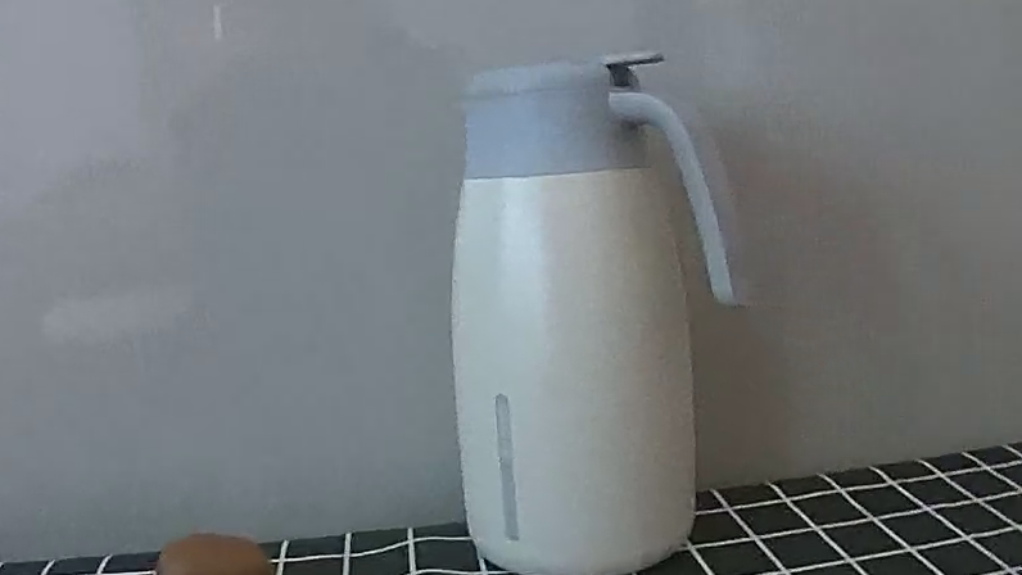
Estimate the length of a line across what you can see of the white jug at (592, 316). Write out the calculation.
Real size: about 12.2 cm
Opposite edges: (452, 324), (686, 312)
Apparent size = sqrt((686 - 452)^2 + (324 - 312)^2) = 234 px
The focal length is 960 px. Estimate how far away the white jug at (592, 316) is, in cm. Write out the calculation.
Distance from the camera = focal length * real size / apparent size = 960 * 12.2 / 234 = 50.1 cm
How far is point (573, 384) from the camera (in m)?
0.469
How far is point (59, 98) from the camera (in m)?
0.542
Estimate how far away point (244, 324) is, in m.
0.583
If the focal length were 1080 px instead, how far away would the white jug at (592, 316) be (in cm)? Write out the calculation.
Distance from the camera = focal length * real size / apparent size = 1080 * 12.2 / 234 = 56.3 cm
